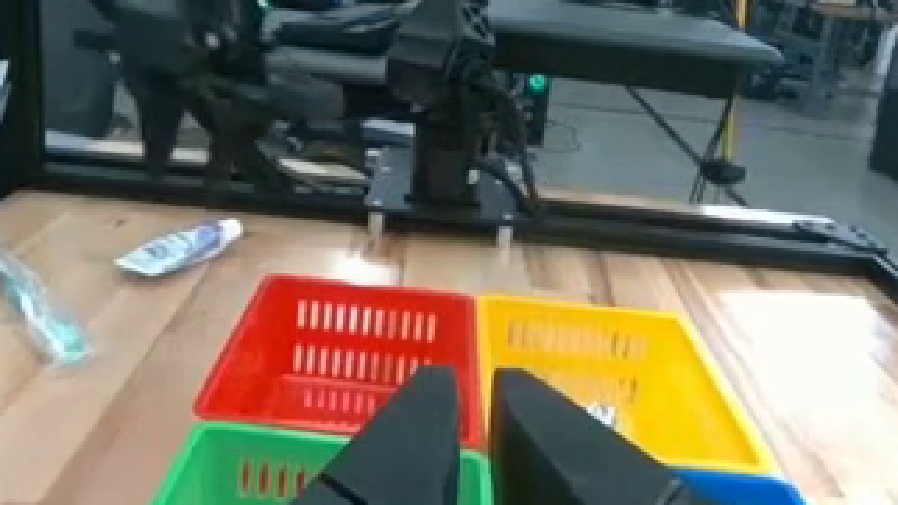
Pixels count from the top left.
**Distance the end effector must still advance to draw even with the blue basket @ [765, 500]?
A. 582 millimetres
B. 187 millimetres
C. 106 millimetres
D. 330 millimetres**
B

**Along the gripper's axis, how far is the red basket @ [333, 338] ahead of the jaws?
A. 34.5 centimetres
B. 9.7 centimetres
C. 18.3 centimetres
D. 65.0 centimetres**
A

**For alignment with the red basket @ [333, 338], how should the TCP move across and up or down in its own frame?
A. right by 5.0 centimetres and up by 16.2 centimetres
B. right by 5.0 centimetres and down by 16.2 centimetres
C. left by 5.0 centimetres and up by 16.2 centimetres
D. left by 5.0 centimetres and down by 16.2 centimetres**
D

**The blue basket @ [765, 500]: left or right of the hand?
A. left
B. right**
B

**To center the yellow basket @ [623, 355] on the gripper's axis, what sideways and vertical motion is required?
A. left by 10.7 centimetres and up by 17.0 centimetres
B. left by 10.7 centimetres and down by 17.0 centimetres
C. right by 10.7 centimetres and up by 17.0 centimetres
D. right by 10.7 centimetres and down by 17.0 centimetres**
D

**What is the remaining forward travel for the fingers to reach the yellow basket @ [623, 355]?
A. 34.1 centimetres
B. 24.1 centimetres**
A

